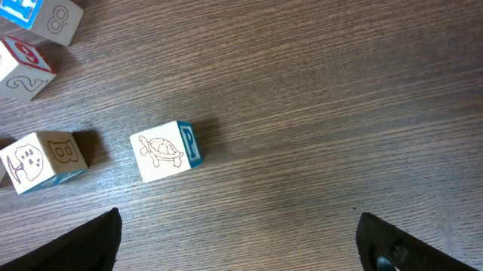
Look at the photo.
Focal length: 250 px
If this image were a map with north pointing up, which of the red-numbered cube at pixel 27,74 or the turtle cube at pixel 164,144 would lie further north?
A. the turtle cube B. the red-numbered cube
B.

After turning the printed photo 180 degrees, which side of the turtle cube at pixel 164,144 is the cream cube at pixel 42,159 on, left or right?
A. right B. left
A.

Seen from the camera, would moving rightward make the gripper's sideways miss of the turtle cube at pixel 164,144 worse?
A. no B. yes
B.

